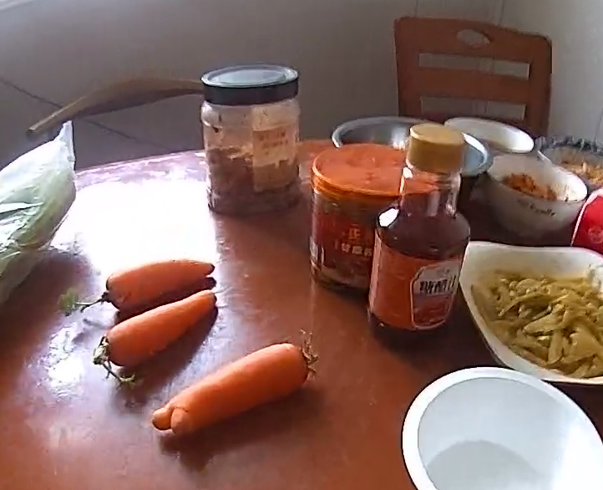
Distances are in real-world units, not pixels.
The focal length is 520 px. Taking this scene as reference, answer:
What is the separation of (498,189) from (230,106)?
10.56 inches

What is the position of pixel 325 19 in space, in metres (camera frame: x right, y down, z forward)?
(0.051, -0.602, 1.264)

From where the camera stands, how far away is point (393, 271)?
32.9 cm

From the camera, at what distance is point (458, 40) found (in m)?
1.15

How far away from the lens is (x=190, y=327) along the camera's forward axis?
0.37 m

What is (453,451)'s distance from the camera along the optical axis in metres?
0.27

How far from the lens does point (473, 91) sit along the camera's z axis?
1.18 meters

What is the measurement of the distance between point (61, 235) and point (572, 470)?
509mm

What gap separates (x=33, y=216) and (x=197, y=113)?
2.963 ft

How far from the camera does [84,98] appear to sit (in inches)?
45.32

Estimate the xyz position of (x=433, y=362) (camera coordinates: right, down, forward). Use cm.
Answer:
(9.3, 8.1, 34.7)

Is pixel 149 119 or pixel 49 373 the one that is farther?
pixel 149 119

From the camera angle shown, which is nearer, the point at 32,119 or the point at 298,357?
the point at 298,357

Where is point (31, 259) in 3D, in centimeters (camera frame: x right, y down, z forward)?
(-25.3, 0.0, 43.6)

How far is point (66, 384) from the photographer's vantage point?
329 mm

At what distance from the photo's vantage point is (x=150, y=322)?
340 mm

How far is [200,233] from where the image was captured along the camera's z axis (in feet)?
1.64

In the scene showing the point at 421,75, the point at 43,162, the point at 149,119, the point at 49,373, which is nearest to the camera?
the point at 49,373

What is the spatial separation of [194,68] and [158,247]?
912 millimetres

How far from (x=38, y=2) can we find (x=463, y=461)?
4.313 ft

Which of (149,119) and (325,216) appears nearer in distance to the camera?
(325,216)

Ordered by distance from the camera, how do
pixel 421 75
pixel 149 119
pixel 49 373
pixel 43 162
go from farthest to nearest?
pixel 149 119, pixel 421 75, pixel 43 162, pixel 49 373

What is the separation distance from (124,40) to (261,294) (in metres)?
1.03
